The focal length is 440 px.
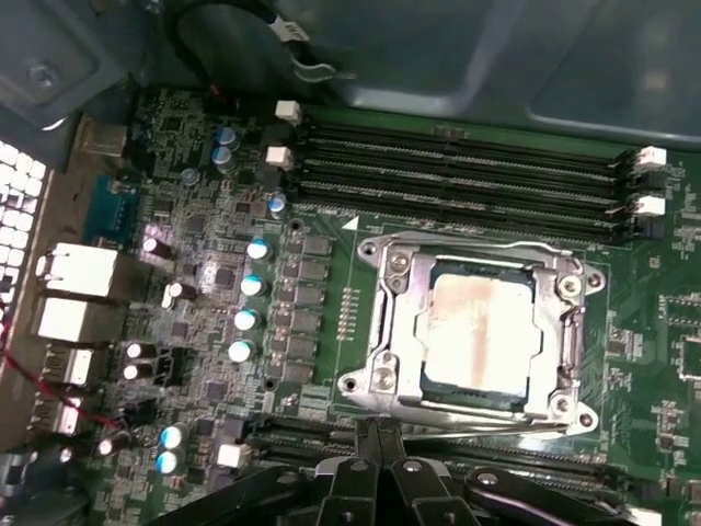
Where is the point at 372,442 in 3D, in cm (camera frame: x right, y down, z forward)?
(0.7, 5.4, 13.5)

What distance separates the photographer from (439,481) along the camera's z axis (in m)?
0.102

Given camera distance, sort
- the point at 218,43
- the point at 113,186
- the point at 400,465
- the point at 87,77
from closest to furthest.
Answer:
the point at 400,465, the point at 87,77, the point at 218,43, the point at 113,186

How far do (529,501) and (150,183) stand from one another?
0.183 meters

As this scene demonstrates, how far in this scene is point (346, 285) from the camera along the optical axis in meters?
0.182

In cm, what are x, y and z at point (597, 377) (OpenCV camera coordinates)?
(10.1, 4.4, 17.5)

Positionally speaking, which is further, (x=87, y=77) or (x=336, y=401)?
(x=336, y=401)

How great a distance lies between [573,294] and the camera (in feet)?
0.571

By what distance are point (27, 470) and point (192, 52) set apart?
0.165m

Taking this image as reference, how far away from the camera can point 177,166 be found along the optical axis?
19.2 centimetres

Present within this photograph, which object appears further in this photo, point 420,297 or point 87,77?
point 420,297

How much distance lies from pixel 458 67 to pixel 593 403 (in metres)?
0.143

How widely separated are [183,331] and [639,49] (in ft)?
0.634

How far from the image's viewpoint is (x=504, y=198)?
0.605ft

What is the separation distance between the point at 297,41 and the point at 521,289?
12.8 centimetres

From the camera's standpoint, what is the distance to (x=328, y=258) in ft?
0.602

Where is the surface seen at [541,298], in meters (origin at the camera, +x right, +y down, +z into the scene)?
(0.077, 0.012, 0.173)

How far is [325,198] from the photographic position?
0.187 metres

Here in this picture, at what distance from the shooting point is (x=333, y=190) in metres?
0.187

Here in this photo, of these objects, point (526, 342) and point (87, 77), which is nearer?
point (87, 77)

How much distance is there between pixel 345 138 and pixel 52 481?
179 millimetres

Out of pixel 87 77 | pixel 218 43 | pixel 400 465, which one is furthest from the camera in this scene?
pixel 218 43

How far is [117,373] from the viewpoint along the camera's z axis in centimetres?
17.7
